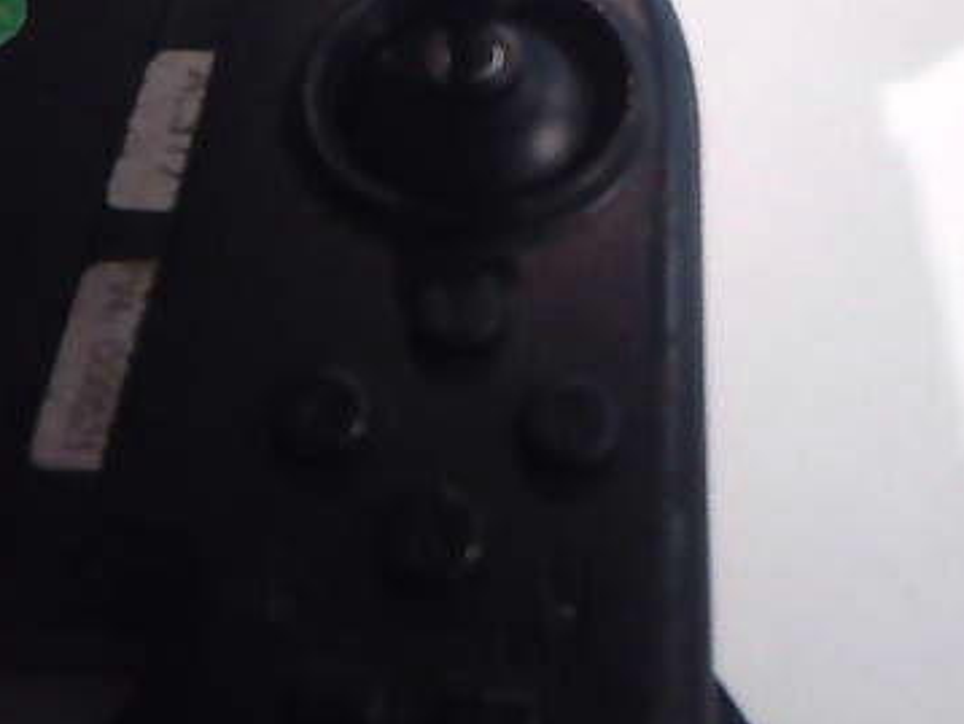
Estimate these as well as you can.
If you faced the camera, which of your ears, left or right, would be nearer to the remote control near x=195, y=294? right
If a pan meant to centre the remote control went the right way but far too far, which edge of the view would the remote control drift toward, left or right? right
